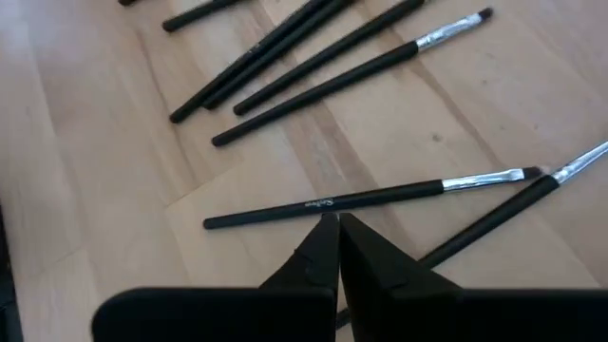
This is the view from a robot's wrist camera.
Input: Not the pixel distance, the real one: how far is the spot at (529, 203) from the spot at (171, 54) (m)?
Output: 0.188 m.
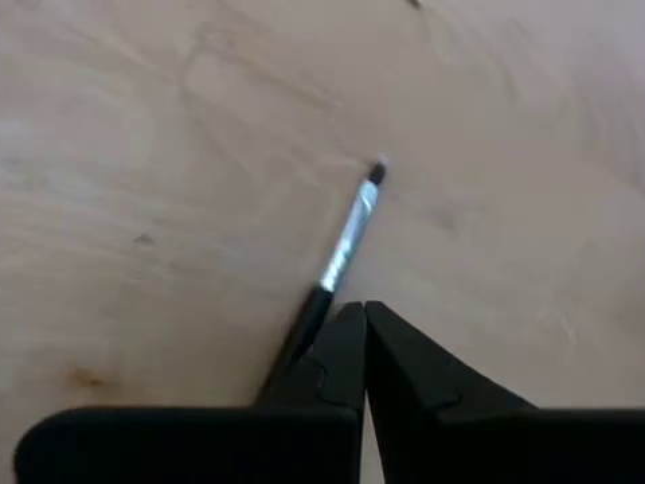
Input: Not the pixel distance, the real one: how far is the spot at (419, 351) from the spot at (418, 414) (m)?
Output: 0.015 m.
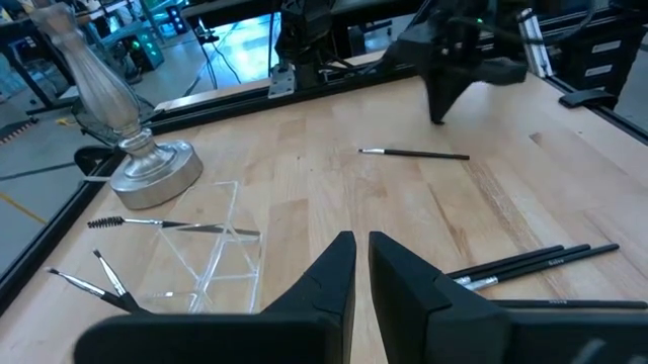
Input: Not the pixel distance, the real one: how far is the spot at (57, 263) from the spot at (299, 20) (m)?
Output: 0.490 m.
